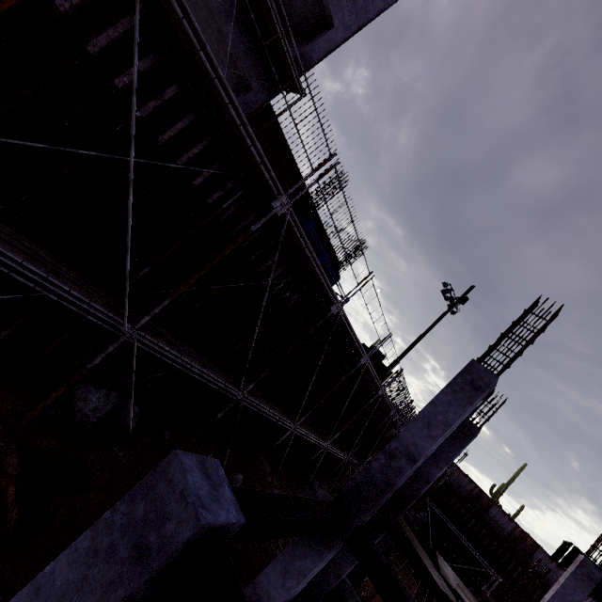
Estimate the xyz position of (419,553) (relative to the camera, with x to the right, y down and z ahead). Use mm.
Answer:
(3576, 7650, 9117)

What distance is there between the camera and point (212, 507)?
2.29m

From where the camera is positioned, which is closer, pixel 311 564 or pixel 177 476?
pixel 177 476

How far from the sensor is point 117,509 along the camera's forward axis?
2357mm

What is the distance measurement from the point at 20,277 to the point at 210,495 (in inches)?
167

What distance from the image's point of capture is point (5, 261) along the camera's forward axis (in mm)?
4105

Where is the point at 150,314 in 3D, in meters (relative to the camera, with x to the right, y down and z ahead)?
(-2.87, 0.26, 5.75)

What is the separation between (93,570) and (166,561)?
594 mm

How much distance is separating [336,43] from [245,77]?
158 inches

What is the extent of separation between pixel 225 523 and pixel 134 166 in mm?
6109

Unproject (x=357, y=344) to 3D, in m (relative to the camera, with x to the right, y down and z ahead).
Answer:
(2.10, 1.62, 11.13)

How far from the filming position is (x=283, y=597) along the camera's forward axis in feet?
18.5

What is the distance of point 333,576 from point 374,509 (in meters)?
5.55

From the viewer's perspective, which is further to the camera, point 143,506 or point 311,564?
point 311,564

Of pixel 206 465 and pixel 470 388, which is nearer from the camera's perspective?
pixel 206 465

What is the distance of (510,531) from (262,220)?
122 feet

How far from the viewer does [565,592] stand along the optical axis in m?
10.7

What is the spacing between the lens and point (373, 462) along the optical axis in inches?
247

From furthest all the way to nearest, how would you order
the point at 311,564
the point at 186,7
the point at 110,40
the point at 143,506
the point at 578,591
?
the point at 578,591 → the point at 311,564 → the point at 110,40 → the point at 186,7 → the point at 143,506

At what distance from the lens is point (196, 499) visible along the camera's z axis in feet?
7.23

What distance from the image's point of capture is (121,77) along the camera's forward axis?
5004mm

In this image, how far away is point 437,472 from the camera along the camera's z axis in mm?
9844

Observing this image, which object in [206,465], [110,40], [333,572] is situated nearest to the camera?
[206,465]
